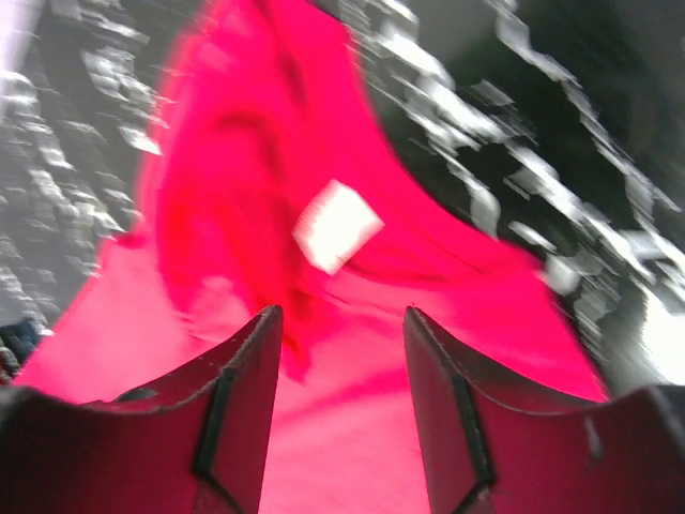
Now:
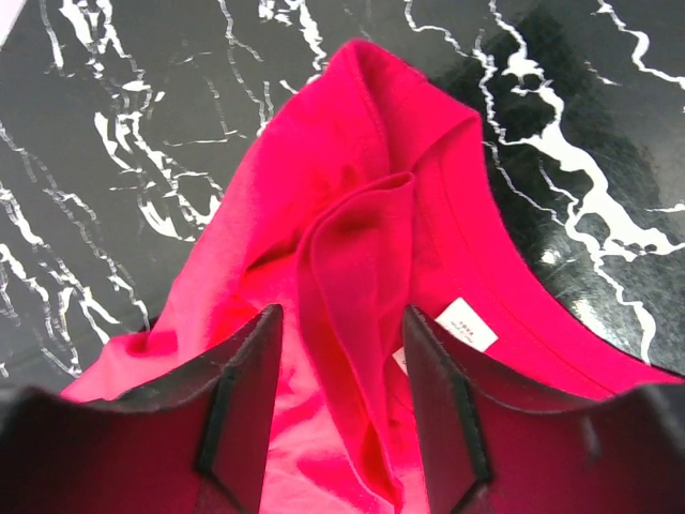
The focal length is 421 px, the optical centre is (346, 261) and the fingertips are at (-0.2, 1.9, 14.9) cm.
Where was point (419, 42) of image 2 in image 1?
out of view
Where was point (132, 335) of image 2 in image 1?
[122, 233]
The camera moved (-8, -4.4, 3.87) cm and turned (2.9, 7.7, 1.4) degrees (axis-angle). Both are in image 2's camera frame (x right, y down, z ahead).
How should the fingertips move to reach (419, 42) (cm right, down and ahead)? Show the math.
Match in image 1: out of view, so can't triangulate
Depth by eye ≈ 15.9 cm
Right of the camera = (x − centre x) × depth ÷ focal length = (419 − 346) × 15.9 ÷ 421 = 2.8 cm
Down from the camera = (y − centre y) × depth ÷ focal length = (42 − 261) × 15.9 ÷ 421 = -8.3 cm
Offset = (right, down, depth) − fingertips = (2.8, -8.3, 15.9) − (-0.2, 1.9, 14.9) = (3.0, -10.2, 1.0) cm
Between the fingers? no
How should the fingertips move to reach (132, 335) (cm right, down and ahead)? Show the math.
Match in image 1: (122, 233)
Lens distortion: small
Without the rotation = (122, 233) rotated by (-2.9, -7.7, -1.4) degrees = (43, 260)
Parallax in x = 43 − 132 = -89 px
Pixels from centre = 43 − 346 = -303 px
Depth = (focal length × move right − pixels from centre × move ahead) ÷ parallax = (421 × (-8) − (-303) × 3.87) ÷ (-89) = (-3368 − (-1172.61)) ÷ (-89) = -2195.39 ÷ (-89) = 24.7 cm
Right of the camera ≈ -12.7 cm
Down from the camera ≈ 4.4 cm
Offset = (right, down, depth) − fingertips = (-12.7, 4.4, 24.7) − (-0.2, 1.9, 14.9) = (-12.5, 2.5, 9.8) cm
Between the fingers? no
